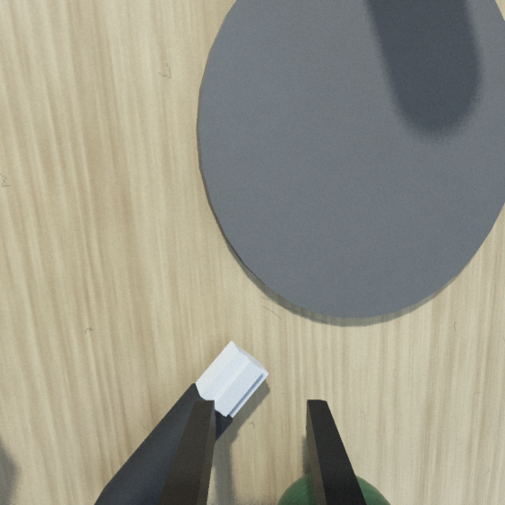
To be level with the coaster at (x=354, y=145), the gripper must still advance 1.4 inches.
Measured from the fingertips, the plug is 1.0 inches away.
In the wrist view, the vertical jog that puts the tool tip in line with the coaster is 2.3 inches up.
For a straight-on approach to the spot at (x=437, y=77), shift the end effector 2.0 inches right and 3.0 inches up.
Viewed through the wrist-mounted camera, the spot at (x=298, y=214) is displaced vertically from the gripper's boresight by 1.6 inches up.
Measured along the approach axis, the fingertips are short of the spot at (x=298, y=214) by 1.1 inches.
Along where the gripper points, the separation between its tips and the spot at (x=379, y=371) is 1.4 inches.
